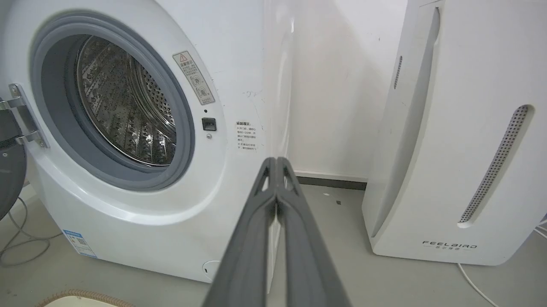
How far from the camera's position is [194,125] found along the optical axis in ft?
1.163

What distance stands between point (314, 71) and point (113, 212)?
0.729m

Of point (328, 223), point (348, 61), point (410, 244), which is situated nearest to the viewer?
point (410, 244)

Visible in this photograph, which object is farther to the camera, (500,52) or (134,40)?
(500,52)

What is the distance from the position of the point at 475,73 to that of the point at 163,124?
0.846m

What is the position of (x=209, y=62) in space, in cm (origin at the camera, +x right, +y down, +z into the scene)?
(-8.8, -12.2, 28.1)

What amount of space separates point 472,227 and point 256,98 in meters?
0.646

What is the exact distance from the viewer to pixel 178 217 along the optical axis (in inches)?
17.85

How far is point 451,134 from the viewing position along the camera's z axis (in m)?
0.423

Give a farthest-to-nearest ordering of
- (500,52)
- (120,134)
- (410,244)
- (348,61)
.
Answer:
(348,61)
(120,134)
(410,244)
(500,52)

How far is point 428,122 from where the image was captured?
42.1 centimetres

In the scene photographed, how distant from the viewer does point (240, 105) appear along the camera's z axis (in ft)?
0.991

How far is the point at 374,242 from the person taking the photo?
2.124 ft

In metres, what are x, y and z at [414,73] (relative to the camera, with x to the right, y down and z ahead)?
(0.296, -0.169, 0.437)

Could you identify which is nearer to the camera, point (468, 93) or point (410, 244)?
point (468, 93)

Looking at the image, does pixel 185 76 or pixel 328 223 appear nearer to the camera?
pixel 185 76

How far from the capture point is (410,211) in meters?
0.531

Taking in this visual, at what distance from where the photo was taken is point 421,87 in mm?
426

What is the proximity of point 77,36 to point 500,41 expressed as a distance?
759mm

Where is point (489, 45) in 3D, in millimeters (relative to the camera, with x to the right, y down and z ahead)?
(376, -188, 346)

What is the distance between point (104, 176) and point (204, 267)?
31.9 centimetres

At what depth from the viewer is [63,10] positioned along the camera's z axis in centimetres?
29.9

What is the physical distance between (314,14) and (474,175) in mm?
628
